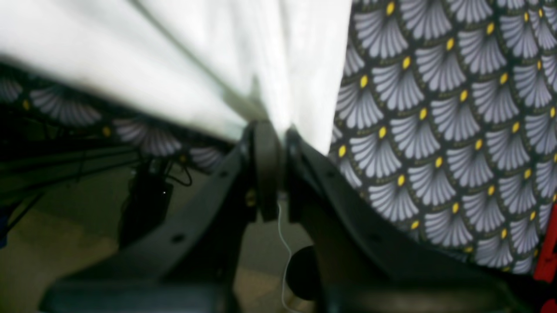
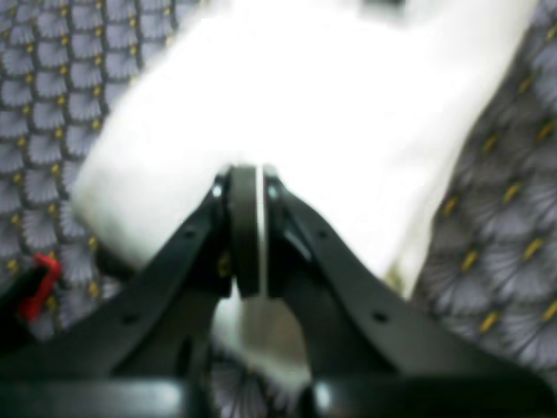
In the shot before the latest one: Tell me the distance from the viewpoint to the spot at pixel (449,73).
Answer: 130 millimeters
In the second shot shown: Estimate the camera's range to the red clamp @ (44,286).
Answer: 174 millimeters
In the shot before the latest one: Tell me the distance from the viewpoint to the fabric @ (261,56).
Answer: 110 millimeters
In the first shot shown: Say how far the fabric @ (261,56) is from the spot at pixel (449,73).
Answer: 104 millimeters
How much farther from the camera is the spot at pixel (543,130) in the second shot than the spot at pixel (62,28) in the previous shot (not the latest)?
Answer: 71 millimeters
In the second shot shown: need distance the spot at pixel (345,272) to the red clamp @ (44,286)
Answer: 184 millimeters
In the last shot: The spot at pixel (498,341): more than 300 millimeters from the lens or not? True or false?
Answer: false
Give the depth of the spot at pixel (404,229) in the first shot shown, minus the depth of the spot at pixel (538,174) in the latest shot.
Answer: -29 millimeters
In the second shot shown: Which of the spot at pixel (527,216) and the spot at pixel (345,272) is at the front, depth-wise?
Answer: the spot at pixel (345,272)
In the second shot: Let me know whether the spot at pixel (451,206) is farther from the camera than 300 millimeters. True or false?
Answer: false
